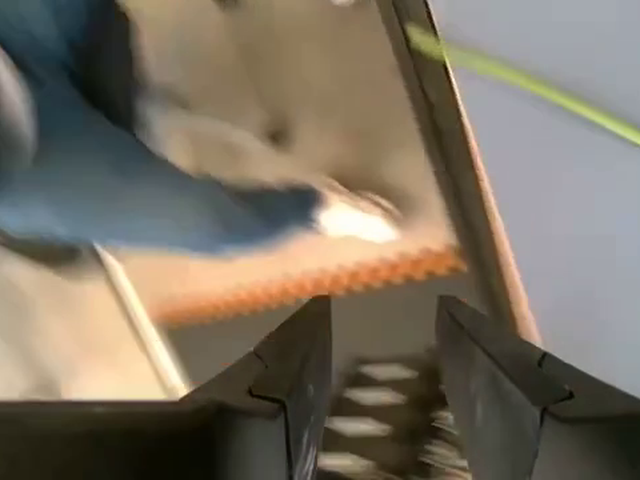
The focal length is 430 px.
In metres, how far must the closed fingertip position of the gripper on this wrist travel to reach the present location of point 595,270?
0.149

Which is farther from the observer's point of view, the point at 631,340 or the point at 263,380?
the point at 631,340

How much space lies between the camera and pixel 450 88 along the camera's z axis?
20.8 cm

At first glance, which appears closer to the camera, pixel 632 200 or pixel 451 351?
pixel 451 351

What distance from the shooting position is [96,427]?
3.5 cm

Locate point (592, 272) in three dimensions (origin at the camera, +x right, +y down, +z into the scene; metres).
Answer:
(0.133, 0.016, 0.202)

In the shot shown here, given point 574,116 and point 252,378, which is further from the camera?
point 574,116

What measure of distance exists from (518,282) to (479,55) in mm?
115

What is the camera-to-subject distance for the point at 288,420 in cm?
6.1

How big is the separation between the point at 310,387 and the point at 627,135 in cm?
18.2

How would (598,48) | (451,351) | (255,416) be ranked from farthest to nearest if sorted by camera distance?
(598,48)
(451,351)
(255,416)

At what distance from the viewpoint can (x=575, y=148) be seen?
0.188m

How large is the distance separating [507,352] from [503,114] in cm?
15.8

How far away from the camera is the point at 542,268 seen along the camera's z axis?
0.698 ft

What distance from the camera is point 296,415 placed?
65mm

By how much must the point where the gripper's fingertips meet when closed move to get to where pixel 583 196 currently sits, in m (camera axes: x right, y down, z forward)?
(0.105, -0.040, 0.084)

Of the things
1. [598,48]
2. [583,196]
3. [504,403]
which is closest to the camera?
[504,403]

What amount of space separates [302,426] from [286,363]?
0.034 ft

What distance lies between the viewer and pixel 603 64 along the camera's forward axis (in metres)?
0.172

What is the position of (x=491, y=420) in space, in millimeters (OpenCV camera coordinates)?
(29, 31, 72)

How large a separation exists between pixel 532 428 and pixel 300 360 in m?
0.036

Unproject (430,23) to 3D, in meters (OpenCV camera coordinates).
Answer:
(0.052, -0.103, 0.202)

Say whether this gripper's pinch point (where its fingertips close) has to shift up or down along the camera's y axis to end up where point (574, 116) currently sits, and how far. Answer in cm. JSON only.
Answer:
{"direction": "up", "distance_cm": 7.4}

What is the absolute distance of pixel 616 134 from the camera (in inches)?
7.01

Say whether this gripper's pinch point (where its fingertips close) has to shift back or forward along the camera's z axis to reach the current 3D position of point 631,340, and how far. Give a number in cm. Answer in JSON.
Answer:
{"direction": "forward", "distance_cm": 9.5}

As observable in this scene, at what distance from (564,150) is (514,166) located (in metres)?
0.023

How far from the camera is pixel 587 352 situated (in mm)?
216
